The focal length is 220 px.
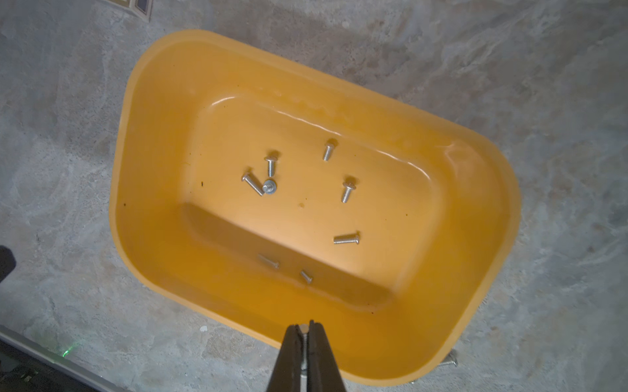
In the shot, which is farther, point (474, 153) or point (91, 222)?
point (91, 222)

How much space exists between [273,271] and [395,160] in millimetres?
147

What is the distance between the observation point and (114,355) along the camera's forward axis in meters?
0.254

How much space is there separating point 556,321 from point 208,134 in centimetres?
34.7

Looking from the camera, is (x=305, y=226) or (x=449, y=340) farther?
(x=305, y=226)

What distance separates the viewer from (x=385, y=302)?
0.205 m

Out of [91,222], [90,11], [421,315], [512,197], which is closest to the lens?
[512,197]

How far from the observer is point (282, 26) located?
0.620ft

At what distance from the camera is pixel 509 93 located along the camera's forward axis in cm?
18.0

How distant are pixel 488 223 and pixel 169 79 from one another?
22.5 cm

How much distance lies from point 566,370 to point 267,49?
0.376 m

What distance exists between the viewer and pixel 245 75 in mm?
158

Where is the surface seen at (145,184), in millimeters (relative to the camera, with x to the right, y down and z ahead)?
(-136, -8, 172)

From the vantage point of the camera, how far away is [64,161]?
0.735ft

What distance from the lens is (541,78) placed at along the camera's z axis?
0.582ft

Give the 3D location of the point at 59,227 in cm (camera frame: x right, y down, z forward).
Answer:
(-28.9, 3.3, 23.6)

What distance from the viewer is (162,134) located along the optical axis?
0.172m

